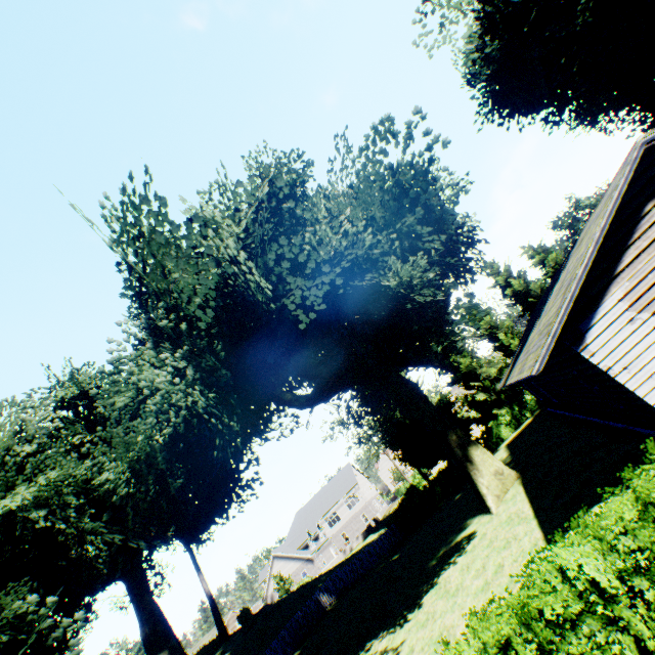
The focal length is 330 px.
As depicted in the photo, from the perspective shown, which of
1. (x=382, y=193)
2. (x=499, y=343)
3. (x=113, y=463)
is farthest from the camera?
(x=499, y=343)

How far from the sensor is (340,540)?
6022 centimetres

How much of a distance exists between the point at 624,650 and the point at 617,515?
1.50 m

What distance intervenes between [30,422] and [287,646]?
2339 cm

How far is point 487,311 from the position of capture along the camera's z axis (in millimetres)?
36000

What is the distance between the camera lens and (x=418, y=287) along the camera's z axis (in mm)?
13516

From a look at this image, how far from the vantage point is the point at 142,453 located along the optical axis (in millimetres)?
23656

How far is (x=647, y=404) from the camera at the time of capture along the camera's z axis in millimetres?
8156

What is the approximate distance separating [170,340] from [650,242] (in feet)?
66.4

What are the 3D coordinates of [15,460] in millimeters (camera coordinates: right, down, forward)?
(-20533, 8732, 21578)

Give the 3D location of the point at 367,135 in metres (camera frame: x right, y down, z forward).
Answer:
(2.15, -10.22, 17.44)

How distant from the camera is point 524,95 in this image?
55.5 ft

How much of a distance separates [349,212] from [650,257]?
913 centimetres

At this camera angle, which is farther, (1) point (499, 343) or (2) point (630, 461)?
(1) point (499, 343)

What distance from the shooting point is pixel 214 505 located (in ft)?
106

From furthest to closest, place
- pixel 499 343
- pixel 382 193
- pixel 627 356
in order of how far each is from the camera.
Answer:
pixel 499 343 → pixel 382 193 → pixel 627 356

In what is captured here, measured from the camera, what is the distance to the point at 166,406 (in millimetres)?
14148

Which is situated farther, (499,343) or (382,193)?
(499,343)

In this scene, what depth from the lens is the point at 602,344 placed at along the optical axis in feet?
28.1

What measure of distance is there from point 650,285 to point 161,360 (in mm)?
19115

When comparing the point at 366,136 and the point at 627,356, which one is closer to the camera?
the point at 627,356

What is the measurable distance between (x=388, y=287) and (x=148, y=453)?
76.8ft

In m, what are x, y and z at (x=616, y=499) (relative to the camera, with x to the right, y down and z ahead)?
(4.28, 2.55, 4.85)
